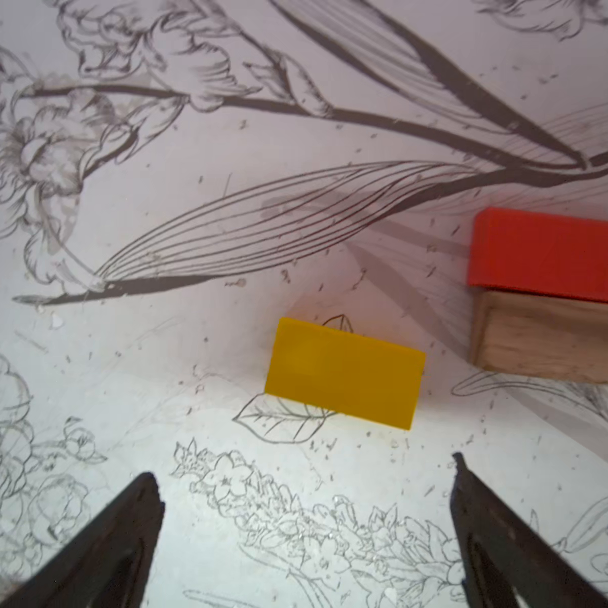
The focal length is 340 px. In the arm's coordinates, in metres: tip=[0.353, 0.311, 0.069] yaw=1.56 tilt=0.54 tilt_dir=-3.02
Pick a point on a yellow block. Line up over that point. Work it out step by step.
Yellow block: pixel (345, 373)
Going straight down, the gripper lands at: (315, 430)
Gap right in the image ≈ 0.013 m
Gap up in the image ≈ 0.025 m
Image right, in the arm's axes = (cos(yaw), sin(yaw)) = (cos(1.56), sin(1.56)) = (0.011, 1.000)
Image up, in the arm's axes = (-sin(yaw), cos(yaw)) = (-1.000, 0.011)
Move = gap right × image right + gap up × image up = 0.013 × (0.011, 1.000) + 0.025 × (-1.000, 0.011) = (-0.025, 0.013) m
New position = tip + move = (0.353, 0.311) + (-0.025, 0.013) = (0.328, 0.324) m
Distance to move = √((-0.025)² + 0.013²) = 0.028 m
Lined up before the move (within 0.02 m)? 0.028 ≥ 0.02, so no
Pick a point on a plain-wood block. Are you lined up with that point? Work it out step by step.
Plain-wood block: pixel (559, 340)
Going straight down, the gripper lands at: (315, 430)
Gap right in the image ≈ 0.096 m
Gap up in the image ≈ 0.039 m
Image right, in the arm's axes = (cos(yaw), sin(yaw)) = (cos(1.56), sin(1.56)) = (0.011, 1.000)
Image up, in the arm's axes = (-sin(yaw), cos(yaw)) = (-1.000, 0.011)
Move = gap right × image right + gap up × image up = 0.096 × (0.011, 1.000) + 0.039 × (-1.000, 0.011) = (-0.038, 0.096) m
New position = tip + move = (0.353, 0.311) + (-0.038, 0.096) = (0.315, 0.407) m
Distance to move = √((-0.038)² + 0.096²) = 0.103 m
Lined up (within 0.02 m)? 0.103 ≥ 0.02, so no
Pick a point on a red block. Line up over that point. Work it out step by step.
Red block: pixel (556, 255)
Going straight down, the gripper lands at: (315, 430)
Gap right in the image ≈ 0.095 m
Gap up in the image ≈ 0.070 m
Image right, in the arm's axes = (cos(yaw), sin(yaw)) = (cos(1.56), sin(1.56)) = (0.011, 1.000)
Image up, in the arm's axes = (-sin(yaw), cos(yaw)) = (-1.000, 0.011)
Move = gap right × image right + gap up × image up = 0.095 × (0.011, 1.000) + 0.070 × (-1.000, 0.011) = (-0.069, 0.096) m
New position = tip + move = (0.353, 0.311) + (-0.069, 0.096) = (0.284, 0.407) m
Distance to move = √((-0.069)² + 0.096²) = 0.118 m
Lined up before the move (within 0.02 m)? 0.118 ≥ 0.02, so no
